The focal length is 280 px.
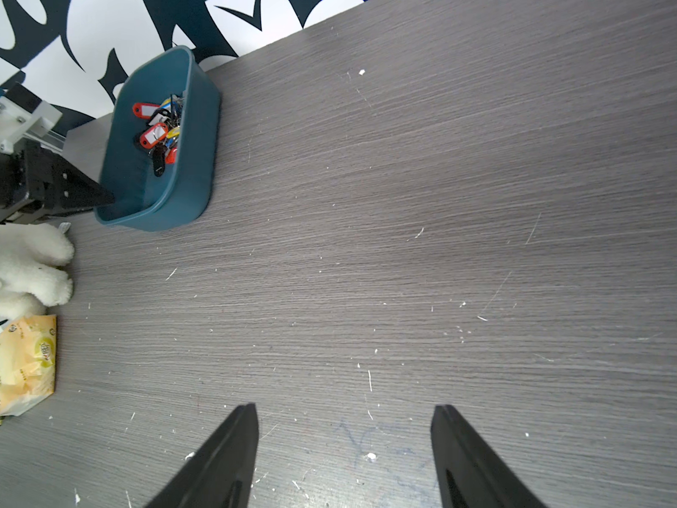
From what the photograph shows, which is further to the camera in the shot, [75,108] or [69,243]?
[75,108]

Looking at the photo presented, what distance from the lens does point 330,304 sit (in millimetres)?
298

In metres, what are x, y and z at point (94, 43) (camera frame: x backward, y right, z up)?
(-0.502, -0.410, 0.332)

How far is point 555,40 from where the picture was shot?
26.2 cm

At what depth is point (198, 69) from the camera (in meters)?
0.420

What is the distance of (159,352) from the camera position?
0.401 m

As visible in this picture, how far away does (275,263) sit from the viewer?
34.6cm

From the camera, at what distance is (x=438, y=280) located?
10.02 inches

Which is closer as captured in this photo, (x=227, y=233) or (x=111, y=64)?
(x=227, y=233)

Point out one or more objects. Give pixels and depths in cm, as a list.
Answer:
- yellow packet (29, 360): 46.9 cm

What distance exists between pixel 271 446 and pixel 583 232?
1.097 feet

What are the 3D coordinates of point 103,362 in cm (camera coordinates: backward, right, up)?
(-45.2, -35.9, -15.5)

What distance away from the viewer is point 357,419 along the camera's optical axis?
257 mm

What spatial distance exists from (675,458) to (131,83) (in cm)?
73.7

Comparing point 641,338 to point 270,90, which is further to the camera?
point 270,90

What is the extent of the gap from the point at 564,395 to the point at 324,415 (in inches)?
7.77

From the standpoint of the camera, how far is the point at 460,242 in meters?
0.254

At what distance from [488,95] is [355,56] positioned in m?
0.187
